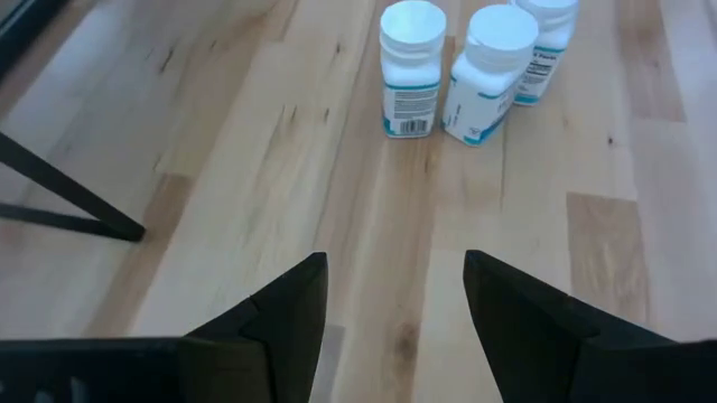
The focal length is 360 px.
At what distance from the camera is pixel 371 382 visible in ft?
0.663

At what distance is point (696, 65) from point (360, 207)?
29.8 cm

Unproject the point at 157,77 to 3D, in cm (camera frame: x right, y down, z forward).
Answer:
(-18.0, -11.3, 31.7)

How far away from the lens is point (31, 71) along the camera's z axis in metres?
0.329

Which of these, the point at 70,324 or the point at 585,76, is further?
the point at 585,76

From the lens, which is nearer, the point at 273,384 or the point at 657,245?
the point at 273,384

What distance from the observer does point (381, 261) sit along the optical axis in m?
0.233

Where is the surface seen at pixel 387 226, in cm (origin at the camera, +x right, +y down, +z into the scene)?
(1.7, 1.4, 24.3)

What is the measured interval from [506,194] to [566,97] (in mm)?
104

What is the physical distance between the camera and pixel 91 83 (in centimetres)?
31.8

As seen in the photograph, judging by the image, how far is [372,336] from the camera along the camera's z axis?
213mm

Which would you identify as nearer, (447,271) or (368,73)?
(447,271)

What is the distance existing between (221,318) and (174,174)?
240 millimetres

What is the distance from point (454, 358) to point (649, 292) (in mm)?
125

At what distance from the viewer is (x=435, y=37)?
205 millimetres

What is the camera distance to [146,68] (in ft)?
1.059

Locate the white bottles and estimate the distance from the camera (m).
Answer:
(411, 73), 0.221 m

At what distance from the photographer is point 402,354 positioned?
208 millimetres
